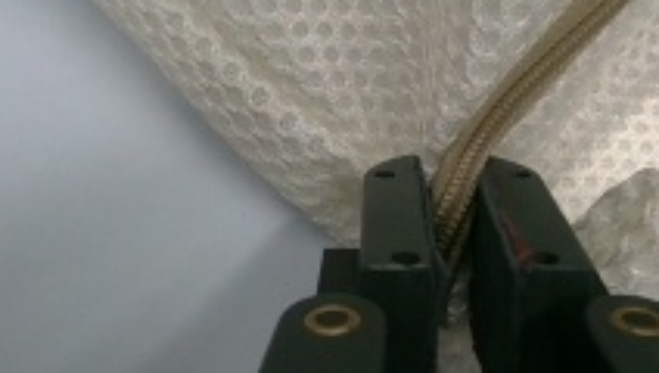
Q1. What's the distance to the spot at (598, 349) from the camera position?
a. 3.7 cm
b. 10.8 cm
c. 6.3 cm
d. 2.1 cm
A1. c

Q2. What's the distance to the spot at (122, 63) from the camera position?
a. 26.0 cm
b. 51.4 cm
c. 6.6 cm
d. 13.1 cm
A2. d

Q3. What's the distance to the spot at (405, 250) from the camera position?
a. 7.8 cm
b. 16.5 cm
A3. a

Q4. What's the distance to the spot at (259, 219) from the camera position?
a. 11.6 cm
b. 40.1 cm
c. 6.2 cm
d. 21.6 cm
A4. a

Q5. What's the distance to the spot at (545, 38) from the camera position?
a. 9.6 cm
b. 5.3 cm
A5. a

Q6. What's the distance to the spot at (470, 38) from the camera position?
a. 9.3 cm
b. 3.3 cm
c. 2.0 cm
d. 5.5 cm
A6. a

